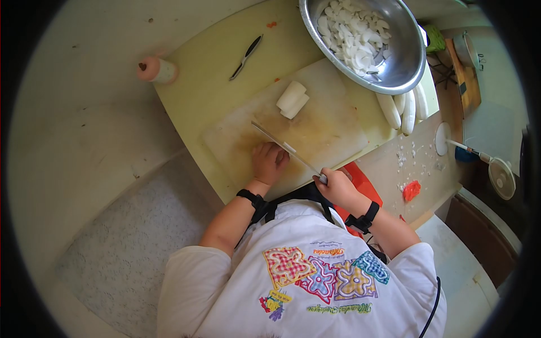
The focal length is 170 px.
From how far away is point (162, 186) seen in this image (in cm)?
70.0

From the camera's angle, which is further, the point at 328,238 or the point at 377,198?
the point at 377,198

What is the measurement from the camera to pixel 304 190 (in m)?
0.56

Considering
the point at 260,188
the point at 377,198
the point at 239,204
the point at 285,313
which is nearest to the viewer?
the point at 285,313

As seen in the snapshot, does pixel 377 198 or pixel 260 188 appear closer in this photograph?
pixel 260 188

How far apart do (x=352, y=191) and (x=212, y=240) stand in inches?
13.33

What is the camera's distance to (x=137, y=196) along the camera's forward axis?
1.729 ft

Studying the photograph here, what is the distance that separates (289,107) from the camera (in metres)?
0.42

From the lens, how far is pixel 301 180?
1.806 feet

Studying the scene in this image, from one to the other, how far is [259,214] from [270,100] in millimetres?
321

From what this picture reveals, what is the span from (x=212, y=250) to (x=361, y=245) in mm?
286

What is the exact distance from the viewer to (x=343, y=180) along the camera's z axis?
389mm

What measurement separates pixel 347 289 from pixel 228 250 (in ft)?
0.86

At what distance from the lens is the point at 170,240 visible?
590mm

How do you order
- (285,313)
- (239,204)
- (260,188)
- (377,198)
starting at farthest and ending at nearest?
(377,198) > (260,188) > (239,204) > (285,313)

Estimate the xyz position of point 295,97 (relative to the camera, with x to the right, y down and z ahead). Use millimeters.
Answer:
(65, -180, 404)

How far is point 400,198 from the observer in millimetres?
1559

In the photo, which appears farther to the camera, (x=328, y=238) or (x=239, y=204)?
(x=239, y=204)

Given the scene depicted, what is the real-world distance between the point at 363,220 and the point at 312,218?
0.423 feet

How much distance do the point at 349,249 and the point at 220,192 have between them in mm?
438

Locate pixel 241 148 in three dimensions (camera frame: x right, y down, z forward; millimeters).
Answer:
(-82, -60, 488)

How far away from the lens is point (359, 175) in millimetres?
969

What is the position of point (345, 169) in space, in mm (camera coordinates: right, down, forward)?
(472, 0, 1005)
